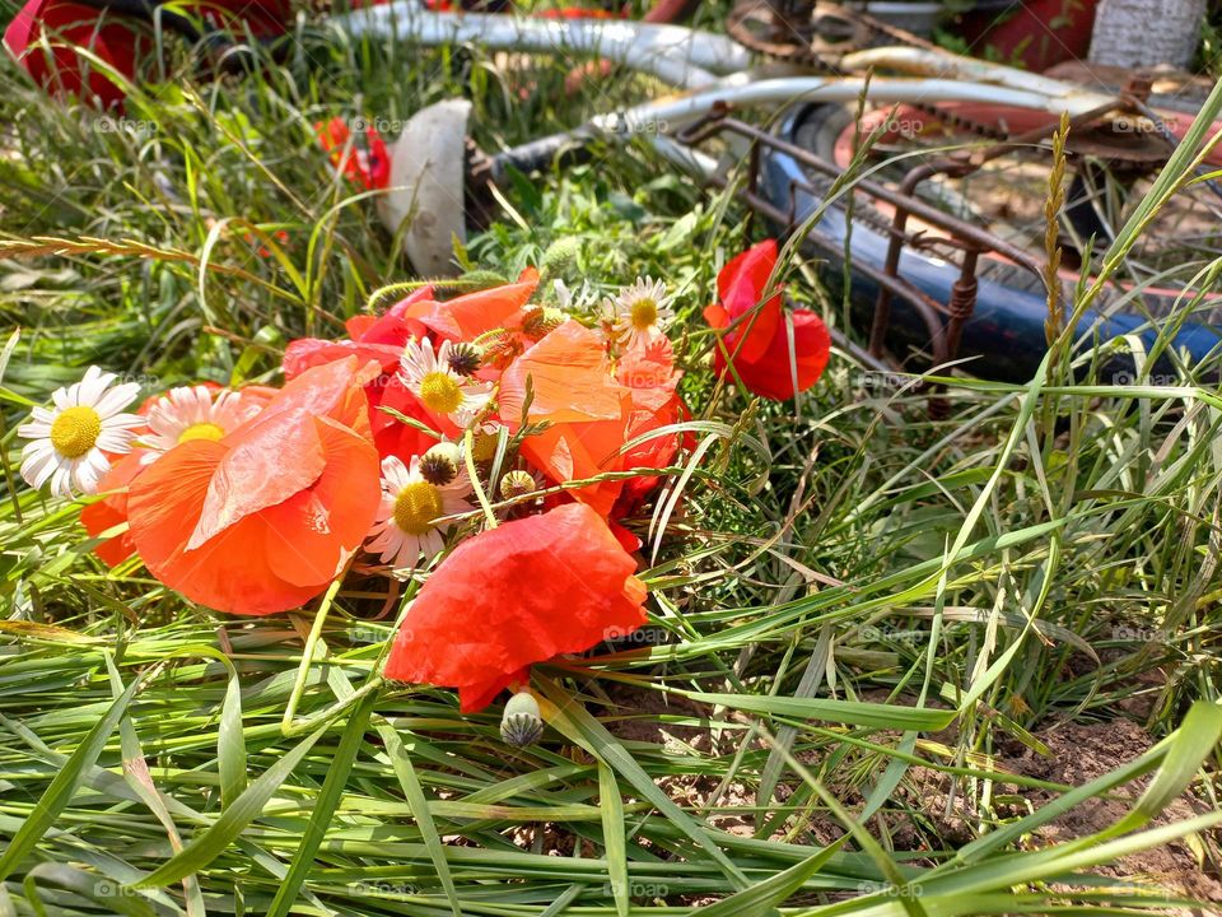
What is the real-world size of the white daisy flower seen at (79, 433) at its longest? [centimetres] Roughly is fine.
5 cm.
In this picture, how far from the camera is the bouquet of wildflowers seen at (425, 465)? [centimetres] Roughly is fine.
42 cm.
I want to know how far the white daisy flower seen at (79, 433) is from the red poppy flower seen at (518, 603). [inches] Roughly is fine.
8 in.
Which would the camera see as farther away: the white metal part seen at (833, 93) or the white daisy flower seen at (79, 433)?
The white metal part.
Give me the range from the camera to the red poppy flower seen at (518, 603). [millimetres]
379 mm.
